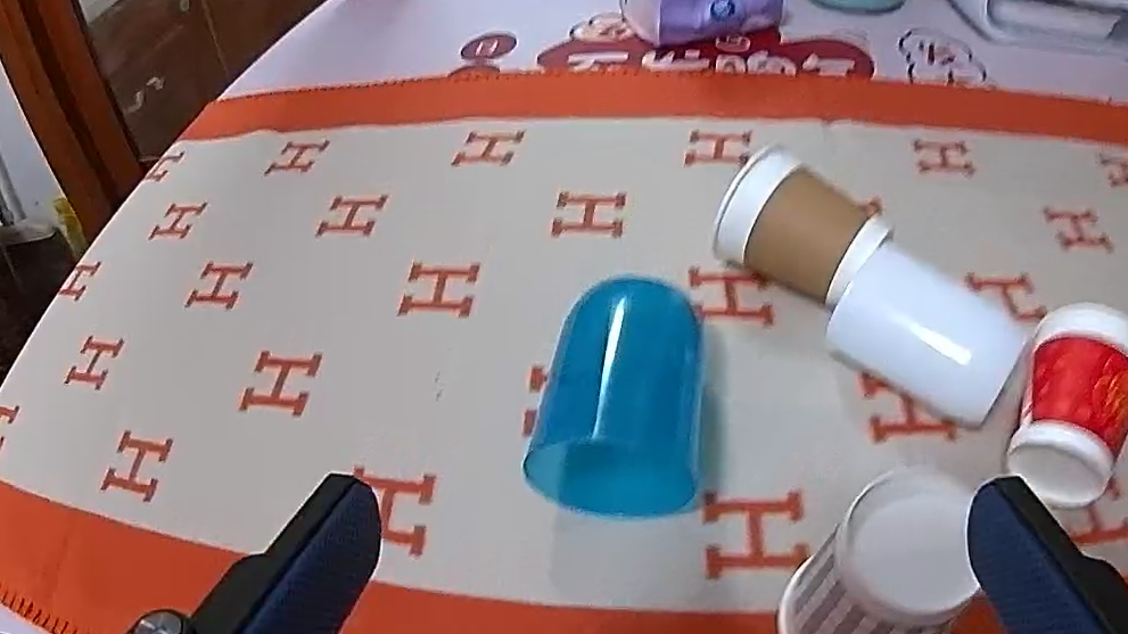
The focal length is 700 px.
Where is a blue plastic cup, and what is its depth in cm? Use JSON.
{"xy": [619, 402], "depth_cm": 27.8}
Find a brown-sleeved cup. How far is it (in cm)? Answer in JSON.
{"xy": [801, 225], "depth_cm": 36.4}
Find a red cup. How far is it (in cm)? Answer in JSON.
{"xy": [1080, 402], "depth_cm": 27.0}
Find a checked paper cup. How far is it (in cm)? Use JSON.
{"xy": [881, 584], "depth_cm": 19.6}
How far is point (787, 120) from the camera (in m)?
0.528
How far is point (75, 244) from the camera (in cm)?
105.0
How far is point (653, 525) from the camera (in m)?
0.298
